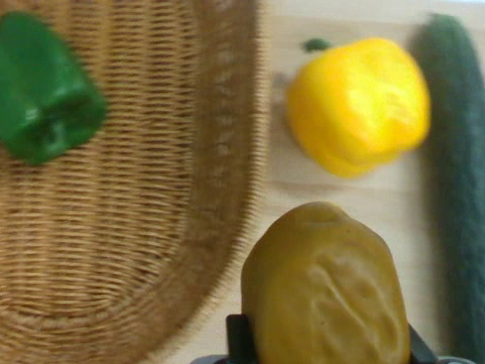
camera range to the green bell pepper at 34,84 ... 351 millimetres
the yellow bell pepper at 360,104 physical width ... 82 millimetres
